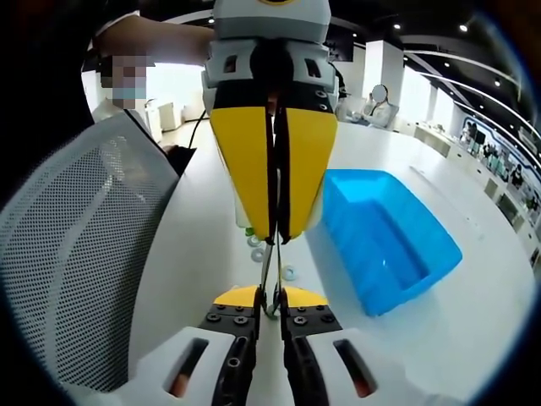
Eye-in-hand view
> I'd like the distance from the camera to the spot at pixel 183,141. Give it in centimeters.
It's about 254.9 cm away.
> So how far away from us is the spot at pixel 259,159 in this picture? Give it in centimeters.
The spot at pixel 259,159 sits about 5.7 cm away.
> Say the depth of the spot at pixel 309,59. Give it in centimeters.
Around 7.7 cm.
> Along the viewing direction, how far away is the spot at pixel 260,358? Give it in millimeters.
It's roughly 95 mm from the lens.
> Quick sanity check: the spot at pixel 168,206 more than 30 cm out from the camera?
No.
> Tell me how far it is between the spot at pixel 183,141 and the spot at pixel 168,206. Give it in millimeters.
The distance is about 2880 mm.
